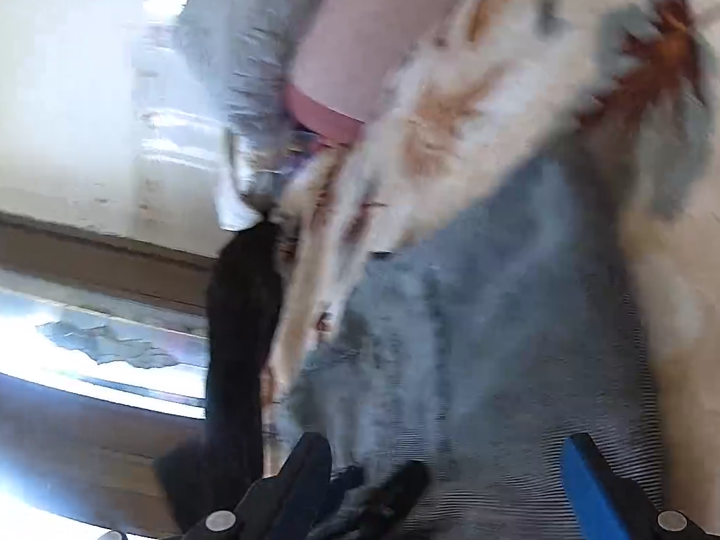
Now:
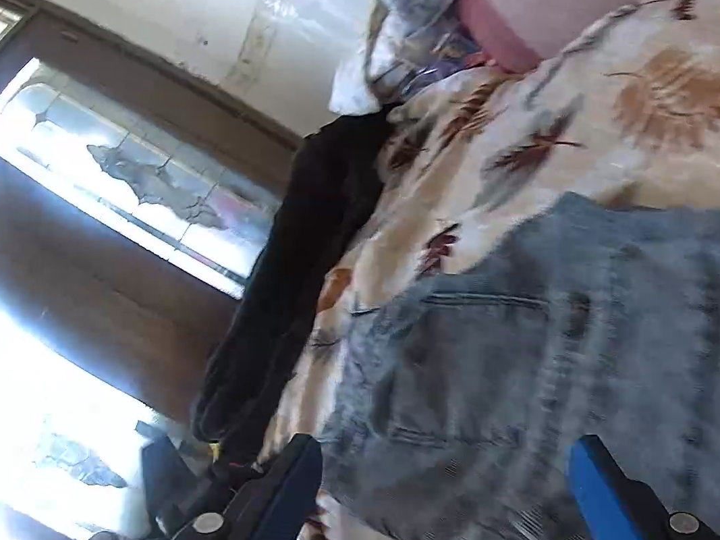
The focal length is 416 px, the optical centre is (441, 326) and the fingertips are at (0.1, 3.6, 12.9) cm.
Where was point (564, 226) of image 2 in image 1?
[370, 282]
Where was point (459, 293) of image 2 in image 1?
[321, 362]
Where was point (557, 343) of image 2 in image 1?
[375, 375]
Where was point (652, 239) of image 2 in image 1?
[401, 274]
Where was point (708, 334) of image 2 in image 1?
[438, 332]
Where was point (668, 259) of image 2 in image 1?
[409, 285]
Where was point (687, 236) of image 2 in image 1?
[421, 260]
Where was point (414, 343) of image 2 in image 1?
[307, 409]
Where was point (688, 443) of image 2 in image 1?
[440, 420]
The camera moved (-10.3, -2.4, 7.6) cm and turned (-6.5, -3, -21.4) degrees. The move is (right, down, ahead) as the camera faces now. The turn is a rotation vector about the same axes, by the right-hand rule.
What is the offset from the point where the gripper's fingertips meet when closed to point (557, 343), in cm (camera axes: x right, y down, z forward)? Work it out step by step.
In image 1: (375, 375)
Lens distortion: small
With the camera's turn undone = (375, 375) rotated by (6.5, 3, 21.4) degrees = (392, 305)
Disparity in x = 392 - 557 = -165 px
Pixels from centre = 392 - 441 = -49 px
Depth = (focal length * move right - pixels from centre * move ahead) / disparity = (416 * (-10.3) - (-49) * 7.6) / (-165) = (-4284.8 - (-372.4)) / (-165) = -3912.4 / (-165) = 23.7 cm
Right of the camera ≈ 6.8 cm
Down from the camera ≈ 1.0 cm
From the fingertips = (right, down, depth) - fingertips = (6.8, 1.0, 23.7) - (0.1, 3.6, 12.9) = (6.7, -2.6, 10.8) cm
Would the fingertips close on that exact spot? no
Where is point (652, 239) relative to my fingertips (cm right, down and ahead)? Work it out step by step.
In image 1: (401, 274)
Lens distortion: too large to triangulate
Depth ≈ 19.4 cm
Right of the camera ≈ 11.1 cm
Down from the camera ≈ -4.6 cm
From the fingertips = (right, down, depth) - fingertips = (11.1, -4.6, 19.4) - (0.1, 3.6, 12.9) = (11.0, -8.2, 6.5) cm
Would the fingertips close on that exact spot? no
